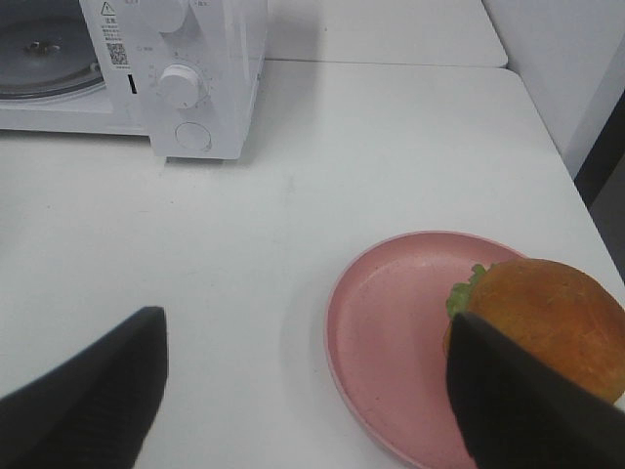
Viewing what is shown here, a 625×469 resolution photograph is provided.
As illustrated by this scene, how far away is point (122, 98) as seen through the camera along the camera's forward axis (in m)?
0.46

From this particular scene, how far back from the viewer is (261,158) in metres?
0.53

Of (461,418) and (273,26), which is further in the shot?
(273,26)

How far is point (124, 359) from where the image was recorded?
0.09 meters

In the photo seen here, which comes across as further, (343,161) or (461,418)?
(343,161)

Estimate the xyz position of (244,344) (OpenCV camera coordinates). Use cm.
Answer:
(-5.3, 9.9, 37.8)

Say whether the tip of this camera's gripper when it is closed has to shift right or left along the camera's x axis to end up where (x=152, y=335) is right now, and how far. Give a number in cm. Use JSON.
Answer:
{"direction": "left", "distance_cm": 3.4}

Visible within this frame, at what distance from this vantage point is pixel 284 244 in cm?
44.8

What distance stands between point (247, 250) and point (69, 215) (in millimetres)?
177

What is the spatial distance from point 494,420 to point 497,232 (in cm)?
39.4

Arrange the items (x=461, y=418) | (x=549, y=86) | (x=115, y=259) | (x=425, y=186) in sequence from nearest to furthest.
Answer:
(x=461, y=418)
(x=115, y=259)
(x=425, y=186)
(x=549, y=86)

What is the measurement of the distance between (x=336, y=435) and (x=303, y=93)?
16.52 inches

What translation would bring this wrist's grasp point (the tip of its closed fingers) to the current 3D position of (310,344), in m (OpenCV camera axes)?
(-0.002, 0.068, 0.259)

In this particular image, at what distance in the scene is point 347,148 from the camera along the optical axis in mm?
548

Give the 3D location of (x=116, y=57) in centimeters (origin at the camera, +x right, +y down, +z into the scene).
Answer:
(-17.1, -13.9, 42.9)

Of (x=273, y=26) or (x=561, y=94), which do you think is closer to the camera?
(x=561, y=94)

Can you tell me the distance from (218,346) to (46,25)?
1.633ft

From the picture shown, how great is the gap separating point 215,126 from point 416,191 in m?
0.21

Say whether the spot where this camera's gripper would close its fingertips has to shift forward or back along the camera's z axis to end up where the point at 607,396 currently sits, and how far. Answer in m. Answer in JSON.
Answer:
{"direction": "forward", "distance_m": 0.127}

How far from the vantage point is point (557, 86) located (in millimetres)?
566

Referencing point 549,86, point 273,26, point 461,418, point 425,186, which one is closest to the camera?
point 461,418

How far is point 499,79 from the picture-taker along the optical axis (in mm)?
650

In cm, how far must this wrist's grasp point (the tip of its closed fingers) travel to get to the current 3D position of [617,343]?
20.1

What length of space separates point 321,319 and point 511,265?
157 millimetres

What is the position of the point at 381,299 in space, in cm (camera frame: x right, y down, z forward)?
(5.6, 6.8, 39.9)

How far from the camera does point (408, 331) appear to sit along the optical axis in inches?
15.04

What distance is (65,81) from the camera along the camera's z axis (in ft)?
1.75
